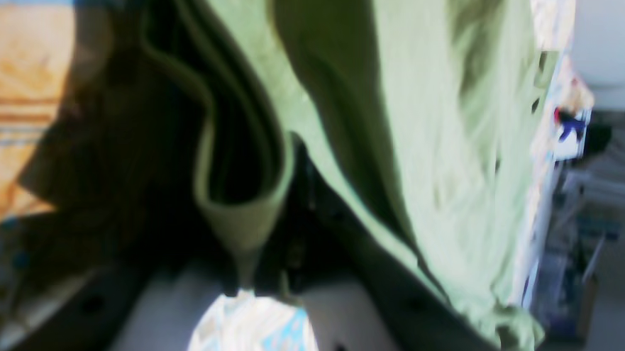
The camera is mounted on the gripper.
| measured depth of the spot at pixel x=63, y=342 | 5.2 centimetres |
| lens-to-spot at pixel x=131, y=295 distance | 6.4 centimetres |
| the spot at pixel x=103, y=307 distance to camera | 6.1 centimetres |
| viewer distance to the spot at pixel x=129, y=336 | 5.8 centimetres |
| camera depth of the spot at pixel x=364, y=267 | 7.5 centimetres |
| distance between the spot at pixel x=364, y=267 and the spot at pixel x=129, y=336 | 4.3 centimetres |
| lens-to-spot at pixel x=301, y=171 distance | 10.0 centimetres |
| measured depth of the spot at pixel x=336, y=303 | 8.2 centimetres |
